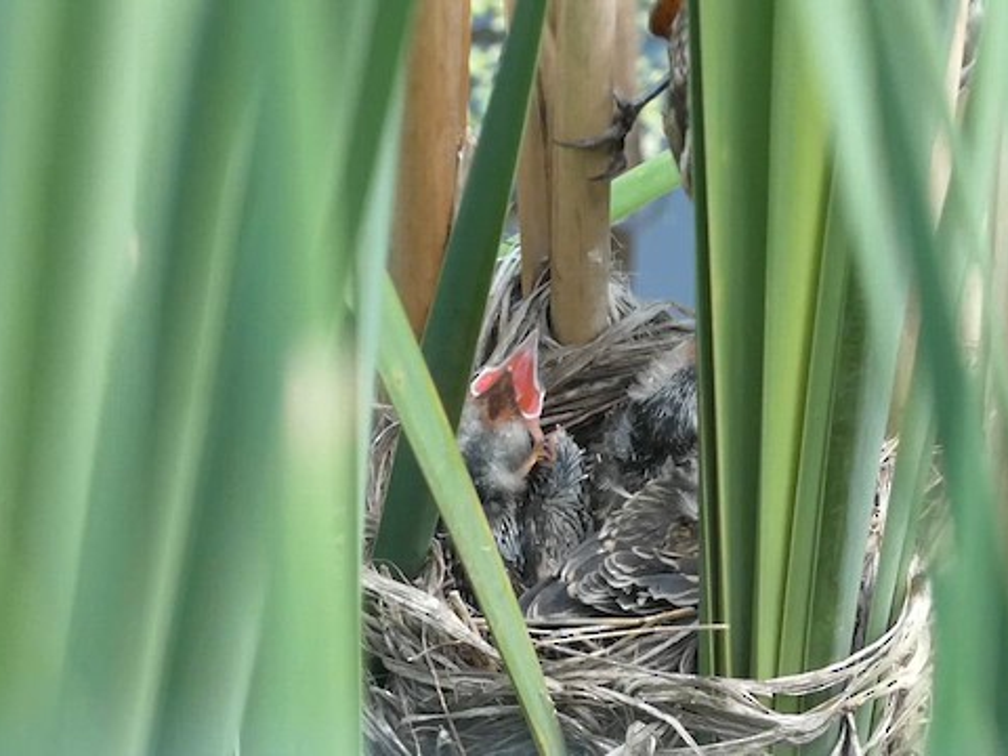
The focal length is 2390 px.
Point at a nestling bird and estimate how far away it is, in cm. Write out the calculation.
Position in the image: (637, 507)
Opposite edges: (603, 614), (689, 343)
Apparent size = sqrt((689 - 603)**2 + (614 - 343)**2) = 284 px
Real size ~ 5.3 cm
Depth = focal length * real size / apparent size = 2390 * 5.3 / 284 = 44.6 cm
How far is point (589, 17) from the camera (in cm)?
43.8
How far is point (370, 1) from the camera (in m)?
0.220
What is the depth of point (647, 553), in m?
0.431
